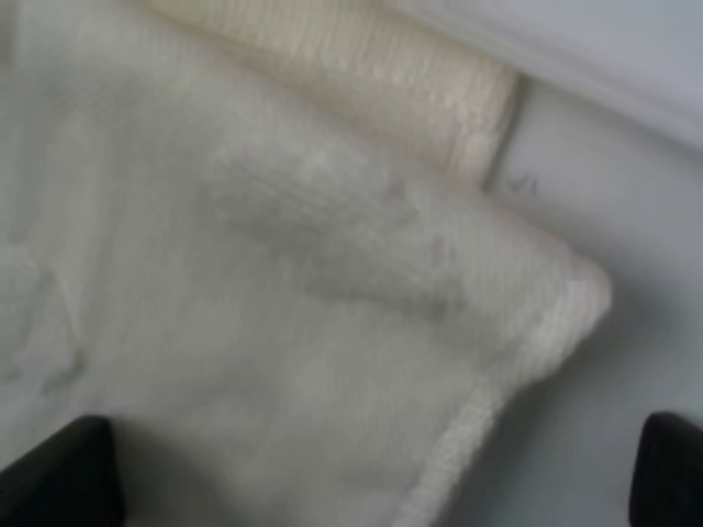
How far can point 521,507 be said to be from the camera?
0.428 feet

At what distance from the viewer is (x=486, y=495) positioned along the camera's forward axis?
0.429 ft

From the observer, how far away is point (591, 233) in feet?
0.374

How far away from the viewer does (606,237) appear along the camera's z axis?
0.114m

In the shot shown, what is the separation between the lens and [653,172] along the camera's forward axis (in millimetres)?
111

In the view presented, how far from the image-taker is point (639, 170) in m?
0.111

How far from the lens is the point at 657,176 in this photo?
0.111 metres

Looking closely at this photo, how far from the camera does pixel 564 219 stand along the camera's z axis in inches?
4.47
